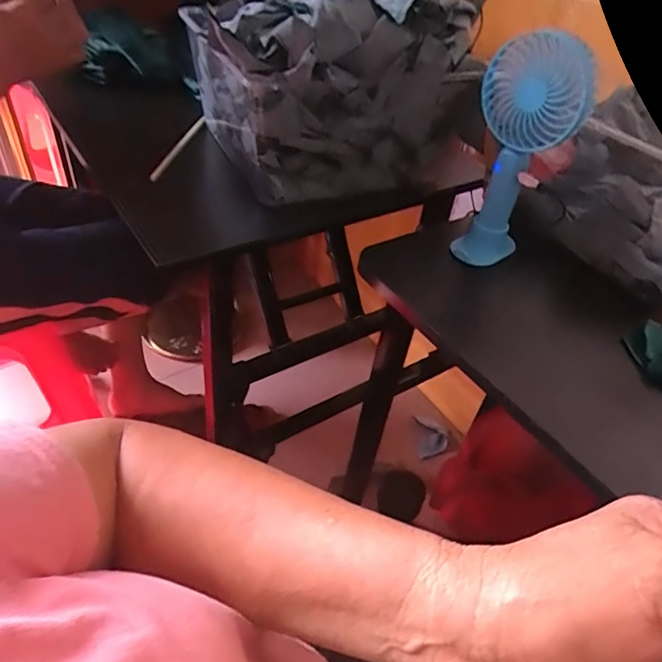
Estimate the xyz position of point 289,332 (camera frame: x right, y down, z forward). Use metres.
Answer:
(-0.063, 0.003, 0.788)

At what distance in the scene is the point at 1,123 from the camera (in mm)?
1296

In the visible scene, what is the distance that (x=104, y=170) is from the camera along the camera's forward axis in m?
0.97

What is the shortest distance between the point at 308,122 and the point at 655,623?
0.51 m

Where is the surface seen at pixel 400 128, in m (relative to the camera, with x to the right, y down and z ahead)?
(0.079, -0.233, 0.600)

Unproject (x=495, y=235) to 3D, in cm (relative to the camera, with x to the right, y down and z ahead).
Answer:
(17.7, -10.3, 56.0)

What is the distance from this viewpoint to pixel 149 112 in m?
0.88

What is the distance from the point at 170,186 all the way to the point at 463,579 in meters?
0.84

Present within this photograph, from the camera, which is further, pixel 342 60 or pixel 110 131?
pixel 110 131

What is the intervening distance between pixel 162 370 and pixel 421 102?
3.589 feet

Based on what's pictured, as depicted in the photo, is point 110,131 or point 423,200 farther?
point 110,131

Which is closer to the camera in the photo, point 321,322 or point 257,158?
point 257,158

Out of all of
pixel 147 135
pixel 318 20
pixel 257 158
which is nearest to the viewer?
pixel 318 20

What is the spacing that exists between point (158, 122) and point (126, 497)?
796 millimetres

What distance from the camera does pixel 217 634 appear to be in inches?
8.13

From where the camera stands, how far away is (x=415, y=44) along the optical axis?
0.52 meters

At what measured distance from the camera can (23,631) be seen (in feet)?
0.52

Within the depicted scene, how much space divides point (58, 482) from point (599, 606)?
221mm

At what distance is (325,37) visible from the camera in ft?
1.62

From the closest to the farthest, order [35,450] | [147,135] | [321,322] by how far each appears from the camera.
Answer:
[35,450], [321,322], [147,135]

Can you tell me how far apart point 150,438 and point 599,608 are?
239mm

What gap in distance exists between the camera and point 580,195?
61.3 cm

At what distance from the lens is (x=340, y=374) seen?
4.481ft
